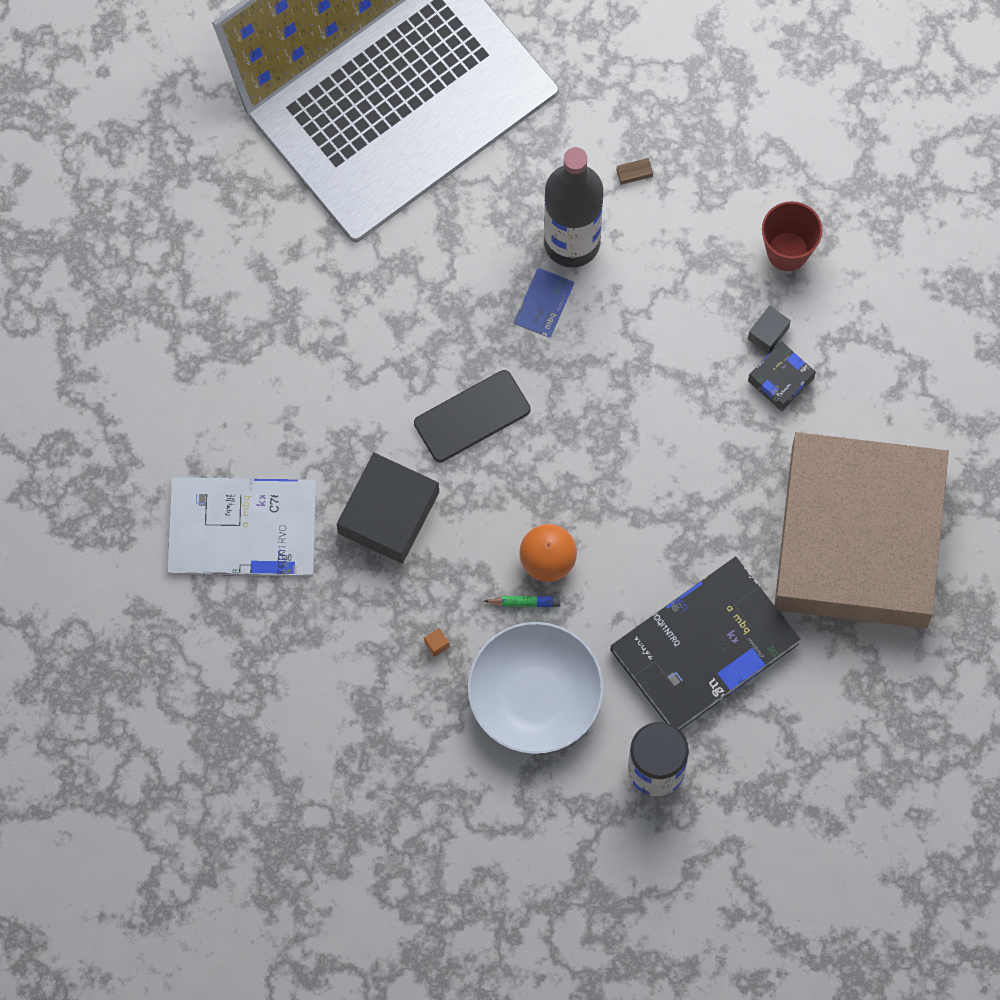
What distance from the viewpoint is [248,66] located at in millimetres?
5108

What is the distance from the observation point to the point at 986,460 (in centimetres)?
505.8

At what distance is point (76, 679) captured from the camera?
4.979m

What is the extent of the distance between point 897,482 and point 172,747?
0.997m

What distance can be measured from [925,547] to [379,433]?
0.732 m

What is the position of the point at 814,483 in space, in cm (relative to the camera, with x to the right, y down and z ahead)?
(40.7, -2.1, 497.6)

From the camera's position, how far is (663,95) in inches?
204.96

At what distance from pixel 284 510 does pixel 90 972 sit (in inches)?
25.64

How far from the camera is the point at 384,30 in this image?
5.222 meters

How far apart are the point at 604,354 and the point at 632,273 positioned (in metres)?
0.120

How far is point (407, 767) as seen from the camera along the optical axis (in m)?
4.944

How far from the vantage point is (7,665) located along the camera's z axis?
4985mm

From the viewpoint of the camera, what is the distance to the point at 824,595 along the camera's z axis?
16.187 ft

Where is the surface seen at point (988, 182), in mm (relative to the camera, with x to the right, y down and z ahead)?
(657, -427, 5169)
